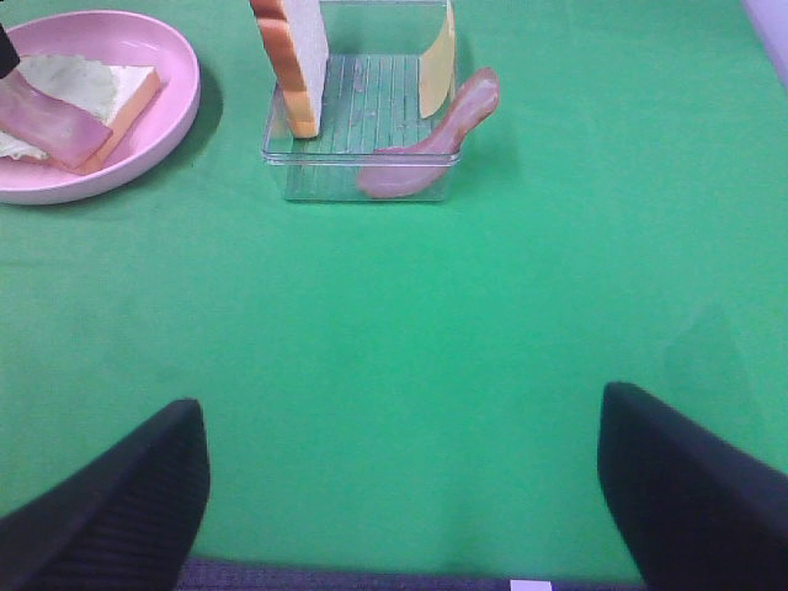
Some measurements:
To line the gripper up with the pink-red bacon strip near 37,117, it needs to move 24 cm to the left.
Looking through the wrist camera, the vertical separation between the gripper's forward line and the pink-red bacon strip near 37,117 is 2 cm up.
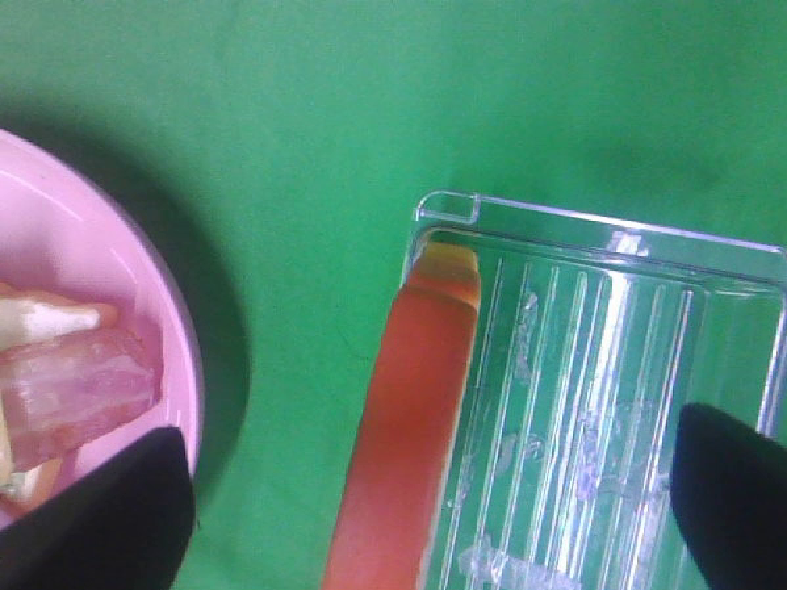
To line the gripper up with the round pink plate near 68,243, it needs to move 13 cm to the left.
